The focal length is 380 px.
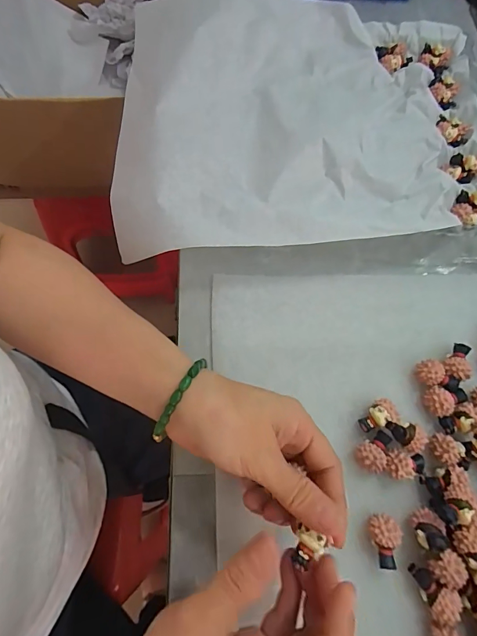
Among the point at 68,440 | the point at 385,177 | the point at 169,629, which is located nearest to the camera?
the point at 169,629

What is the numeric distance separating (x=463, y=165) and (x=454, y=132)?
39 millimetres

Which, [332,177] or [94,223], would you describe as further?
[94,223]

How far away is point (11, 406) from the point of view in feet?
0.682

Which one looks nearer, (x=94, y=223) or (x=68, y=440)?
(x=68, y=440)

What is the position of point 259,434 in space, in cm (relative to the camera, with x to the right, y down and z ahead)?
(1.1, 6.2, 22.5)

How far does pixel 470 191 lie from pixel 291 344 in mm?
220

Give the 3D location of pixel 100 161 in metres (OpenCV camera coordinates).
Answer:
(-0.202, -0.231, 0.514)

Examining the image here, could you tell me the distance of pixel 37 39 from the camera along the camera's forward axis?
1.692 feet

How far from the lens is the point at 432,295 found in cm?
35.6

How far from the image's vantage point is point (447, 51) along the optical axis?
0.393m

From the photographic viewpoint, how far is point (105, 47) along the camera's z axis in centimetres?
63.2

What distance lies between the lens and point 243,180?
0.307 m

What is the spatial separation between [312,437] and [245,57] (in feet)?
1.165

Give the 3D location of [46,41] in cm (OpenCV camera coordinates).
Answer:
(-31.4, -45.2, 53.7)

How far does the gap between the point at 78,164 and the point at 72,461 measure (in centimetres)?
40.1

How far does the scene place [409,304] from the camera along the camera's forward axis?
35.1 cm

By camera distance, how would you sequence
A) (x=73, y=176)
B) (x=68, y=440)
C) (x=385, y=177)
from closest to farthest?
(x=385, y=177) < (x=68, y=440) < (x=73, y=176)

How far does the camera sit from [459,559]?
0.279 metres

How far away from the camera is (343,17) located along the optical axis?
37.7 centimetres

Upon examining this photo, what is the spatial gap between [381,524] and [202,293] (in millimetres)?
207

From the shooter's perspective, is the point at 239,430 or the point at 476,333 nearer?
the point at 239,430

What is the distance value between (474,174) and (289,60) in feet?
0.712
